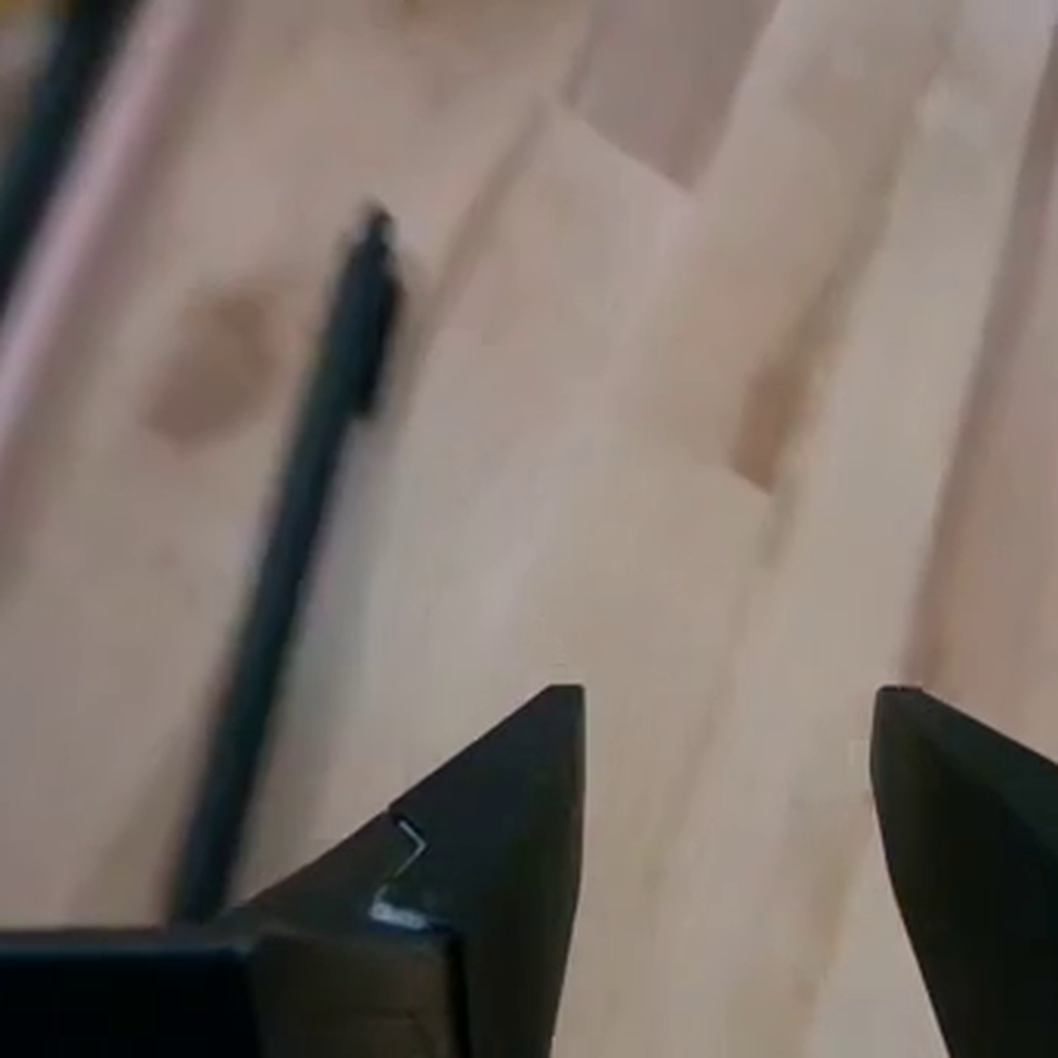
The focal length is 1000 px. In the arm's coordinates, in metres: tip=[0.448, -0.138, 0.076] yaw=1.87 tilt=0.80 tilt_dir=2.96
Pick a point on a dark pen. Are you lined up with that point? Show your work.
Dark pen: pixel (347, 384)
Where the gripper would land if lowered vertically: (512, 811)
Offset right in the picture ≈ -0.038 m
Offset up in the picture ≈ 0.077 m
Picture right, in the arm's axes = (cos(yaw), sin(yaw)) = (cos(1.87), sin(1.87)) = (-0.295, 0.956)
Picture up, in the arm's axes = (-sin(yaw), cos(yaw)) = (-0.956, -0.295)
Move = offset right * picture right + offset up * picture up = -0.038 * (-0.295, 0.956) + 0.077 * (-0.956, -0.295) = (-0.062, -0.059) m
Target = tip + move = (0.448, -0.138) + (-0.062, -0.059) = (0.386, -0.197) m
Length of the move = sqrt((-0.062)^2 + (-0.059)^2) = 0.086 m
Lined up (within 0.02 m)? 0.086 >= 0.02, so no
